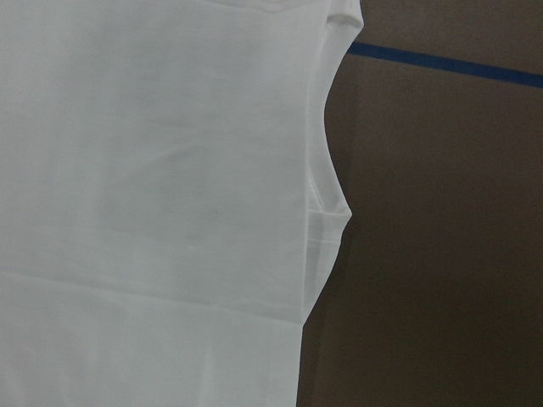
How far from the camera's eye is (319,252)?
28.4 centimetres

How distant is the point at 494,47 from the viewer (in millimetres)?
301

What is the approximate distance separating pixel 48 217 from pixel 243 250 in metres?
0.146

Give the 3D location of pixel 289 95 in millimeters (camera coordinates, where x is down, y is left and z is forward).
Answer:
(-81, -13, 296)

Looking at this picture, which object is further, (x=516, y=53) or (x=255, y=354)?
(x=516, y=53)

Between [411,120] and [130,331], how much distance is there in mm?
258

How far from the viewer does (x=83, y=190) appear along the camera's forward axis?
0.953 feet

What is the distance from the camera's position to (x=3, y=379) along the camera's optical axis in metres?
0.278

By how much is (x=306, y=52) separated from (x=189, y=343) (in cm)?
23.1

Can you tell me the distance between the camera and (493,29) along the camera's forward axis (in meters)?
0.303

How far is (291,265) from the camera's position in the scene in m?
0.284

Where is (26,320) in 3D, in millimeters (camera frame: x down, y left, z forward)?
(85, 177, 282)

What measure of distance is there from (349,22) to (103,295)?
27.4 centimetres

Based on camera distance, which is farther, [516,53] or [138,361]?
[516,53]

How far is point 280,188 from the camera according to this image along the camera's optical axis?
11.42 inches

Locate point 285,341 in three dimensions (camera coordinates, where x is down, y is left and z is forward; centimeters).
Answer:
(9.9, -0.9, 28.0)

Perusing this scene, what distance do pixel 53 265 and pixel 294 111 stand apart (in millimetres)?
210

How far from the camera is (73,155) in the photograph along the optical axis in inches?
11.52

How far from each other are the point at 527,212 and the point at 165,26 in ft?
1.003

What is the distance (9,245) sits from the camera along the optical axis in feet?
0.941
